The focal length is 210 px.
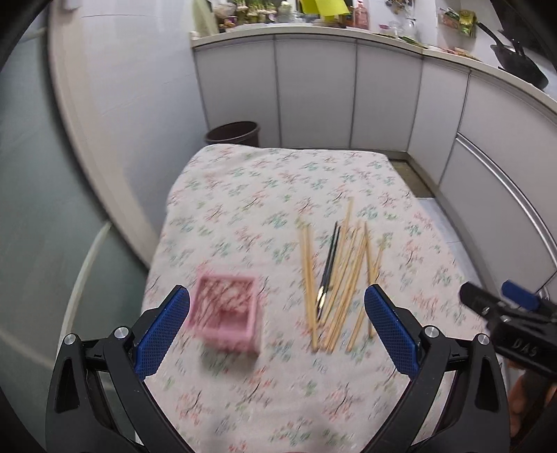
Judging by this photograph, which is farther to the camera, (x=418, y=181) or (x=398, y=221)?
(x=418, y=181)

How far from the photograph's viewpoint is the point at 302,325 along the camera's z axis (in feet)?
0.96

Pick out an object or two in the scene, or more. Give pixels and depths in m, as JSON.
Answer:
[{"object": "pink perforated holder box", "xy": [228, 310], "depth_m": 0.300}, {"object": "table", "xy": [244, 181], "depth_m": 0.541}, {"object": "dark bin", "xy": [233, 131], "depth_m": 0.978}]

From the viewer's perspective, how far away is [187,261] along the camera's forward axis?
0.38m

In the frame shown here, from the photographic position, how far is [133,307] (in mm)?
332

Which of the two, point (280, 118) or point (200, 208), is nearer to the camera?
point (200, 208)

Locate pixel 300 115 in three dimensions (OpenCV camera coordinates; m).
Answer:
(0.114, -0.593, 1.021)

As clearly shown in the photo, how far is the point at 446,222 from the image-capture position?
0.82m

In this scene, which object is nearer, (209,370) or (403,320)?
(403,320)

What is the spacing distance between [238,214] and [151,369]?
1.351 ft

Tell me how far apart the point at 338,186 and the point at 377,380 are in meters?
0.43

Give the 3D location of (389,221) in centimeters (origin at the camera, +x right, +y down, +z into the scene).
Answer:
(24.1, -1.6, 42.6)

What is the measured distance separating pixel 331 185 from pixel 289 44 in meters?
0.80

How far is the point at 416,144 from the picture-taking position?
1018mm

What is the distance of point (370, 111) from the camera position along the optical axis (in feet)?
3.20

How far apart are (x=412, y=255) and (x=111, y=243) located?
557 millimetres

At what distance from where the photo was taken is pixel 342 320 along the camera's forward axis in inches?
11.41

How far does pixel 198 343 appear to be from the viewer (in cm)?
27.4
